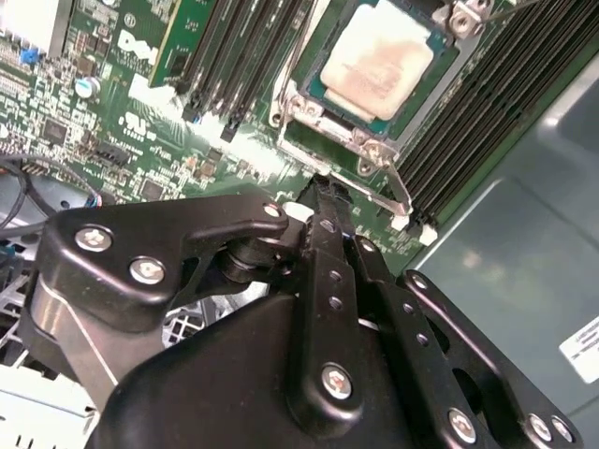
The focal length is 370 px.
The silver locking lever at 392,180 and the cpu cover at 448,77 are 6cm apart.
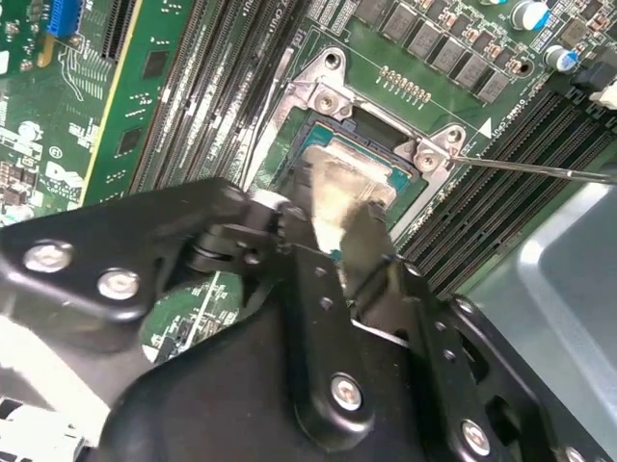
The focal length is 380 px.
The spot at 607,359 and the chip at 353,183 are 11cm apart.
